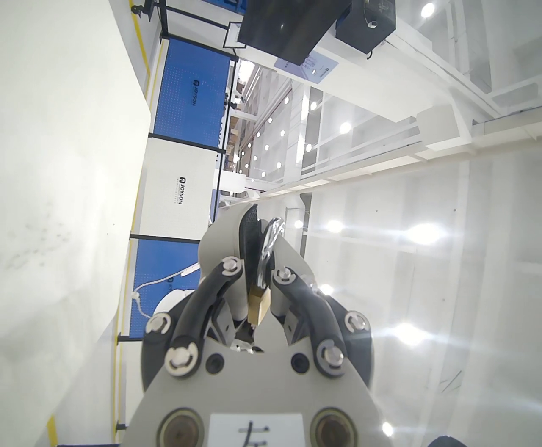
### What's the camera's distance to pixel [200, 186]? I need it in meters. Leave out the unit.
3.065

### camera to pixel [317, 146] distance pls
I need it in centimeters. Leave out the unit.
920.6

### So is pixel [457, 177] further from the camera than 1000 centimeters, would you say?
no

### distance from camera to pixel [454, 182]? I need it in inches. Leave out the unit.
210.2

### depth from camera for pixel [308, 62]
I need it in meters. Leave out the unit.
3.018

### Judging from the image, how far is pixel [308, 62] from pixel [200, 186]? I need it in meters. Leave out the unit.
2.541

